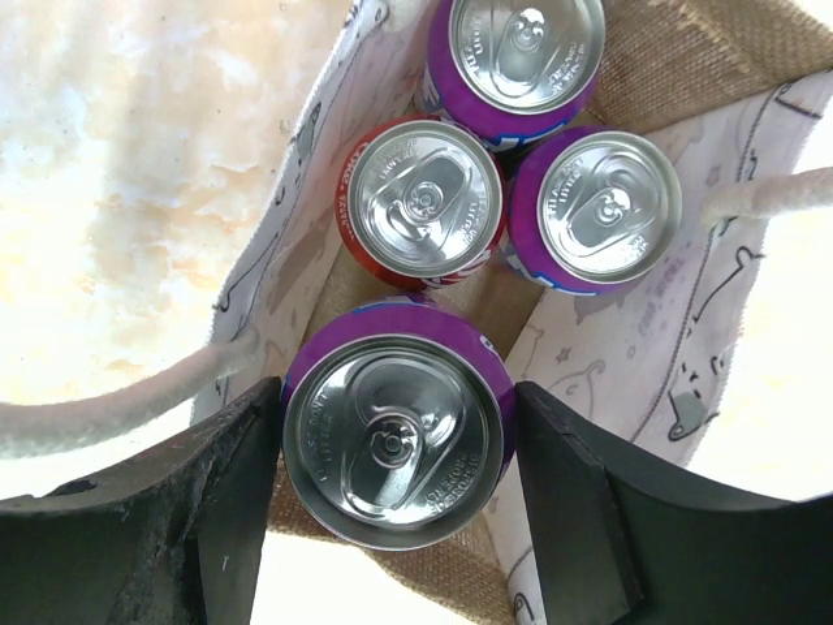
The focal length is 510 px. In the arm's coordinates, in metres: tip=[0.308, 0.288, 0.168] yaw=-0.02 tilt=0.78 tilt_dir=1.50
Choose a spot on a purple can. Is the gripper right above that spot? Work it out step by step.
Purple can: at (397, 451)
Going straight down, the gripper lands at: (403, 386)
Offset right in the image ≈ -0.003 m
Offset up in the image ≈ -0.009 m
Image right, in the arm's axes = (cos(yaw), sin(yaw)) = (cos(-0.02), sin(-0.02)) = (1.000, -0.020)
Image up, in the arm's axes = (-sin(yaw), cos(yaw)) = (0.020, 1.000)
Move = offset right × image right + offset up × image up = -0.003 × (1.000, -0.020) + (-0.009) × (0.020, 1.000) = (-0.003, -0.009) m
Target = tip + move = (0.308, 0.288) + (-0.003, -0.009) = (0.305, 0.279) m
Distance to move = √((-0.003)² + (-0.009)²) = 0.009 m
Lined up (within 0.02 m)? 0.009 < 0.02, so yes
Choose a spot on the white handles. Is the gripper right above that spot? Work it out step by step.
White handles: at (104, 410)
Going straight down, the gripper lands at: (403, 386)
Offset right in the image ≈ -0.060 m
Offset up in the image ≈ 0.007 m, ignoring height (the point only appears below the landing spot because of the viewpoint)
Image right, in the arm's axes = (cos(yaw), sin(yaw)) = (cos(-0.02), sin(-0.02)) = (1.000, -0.020)
Image up, in the arm's axes = (-sin(yaw), cos(yaw)) = (0.020, 1.000)
Move = offset right × image right + offset up × image up = -0.060 × (1.000, -0.020) + 0.007 × (0.020, 1.000) = (-0.060, 0.008) m
Target = tip + move = (0.308, 0.288) + (-0.060, 0.008) = (0.248, 0.296) m
Distance to move = √((-0.060)² + 0.008²) = 0.061 m
Lined up (within 0.02 m)? 0.061 ≥ 0.02, so no
